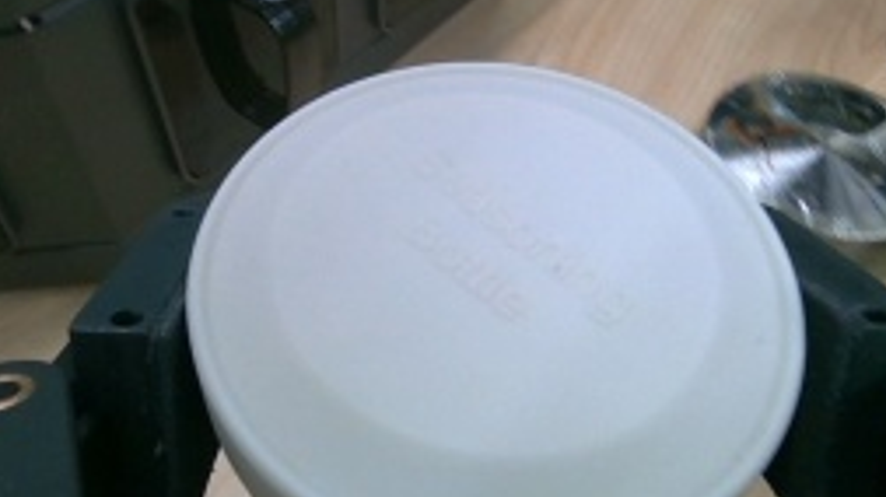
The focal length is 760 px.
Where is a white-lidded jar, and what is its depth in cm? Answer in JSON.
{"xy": [492, 292], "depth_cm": 7.7}
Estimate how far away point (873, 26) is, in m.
0.464
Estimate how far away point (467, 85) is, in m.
0.096
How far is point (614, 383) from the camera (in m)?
0.071
